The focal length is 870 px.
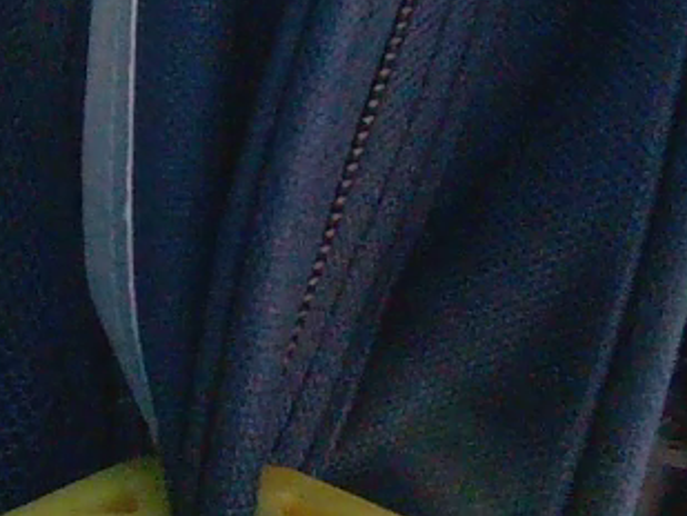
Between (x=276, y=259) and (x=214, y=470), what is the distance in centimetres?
1.9

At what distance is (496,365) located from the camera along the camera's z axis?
103 millimetres

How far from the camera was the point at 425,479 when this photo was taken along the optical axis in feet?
0.344

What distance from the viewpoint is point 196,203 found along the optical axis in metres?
0.085

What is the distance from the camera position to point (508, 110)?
10.3 cm

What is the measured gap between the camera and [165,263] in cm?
8.4

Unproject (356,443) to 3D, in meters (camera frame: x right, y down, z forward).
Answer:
(0.001, 0.022, 0.104)

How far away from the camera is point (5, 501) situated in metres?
0.104

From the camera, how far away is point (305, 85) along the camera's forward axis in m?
0.075

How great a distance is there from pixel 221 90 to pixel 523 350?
45 millimetres

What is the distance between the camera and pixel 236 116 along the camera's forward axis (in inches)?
3.41

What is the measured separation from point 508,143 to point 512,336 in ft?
0.072

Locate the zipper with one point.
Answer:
[379,152]

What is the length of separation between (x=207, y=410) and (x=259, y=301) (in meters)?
0.011

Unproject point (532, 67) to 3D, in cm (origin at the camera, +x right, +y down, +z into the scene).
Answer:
(2.1, -2.2, 10.3)

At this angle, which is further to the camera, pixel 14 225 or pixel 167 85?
pixel 14 225
